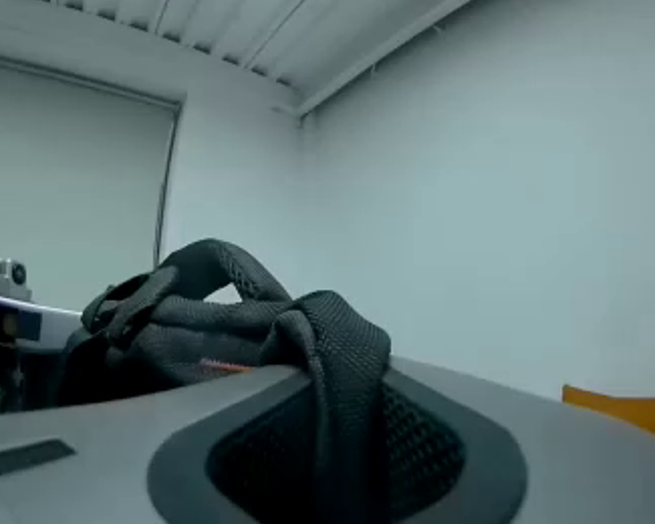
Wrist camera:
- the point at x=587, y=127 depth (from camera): 0.87 metres
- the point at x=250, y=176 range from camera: 2.03 metres
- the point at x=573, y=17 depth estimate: 0.83 metres
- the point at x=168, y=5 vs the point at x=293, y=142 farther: the point at x=293, y=142
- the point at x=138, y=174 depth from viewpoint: 1.76 metres
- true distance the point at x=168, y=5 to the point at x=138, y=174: 1.07 metres
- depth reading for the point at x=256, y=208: 2.05 metres
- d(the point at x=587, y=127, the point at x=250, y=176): 1.95 metres
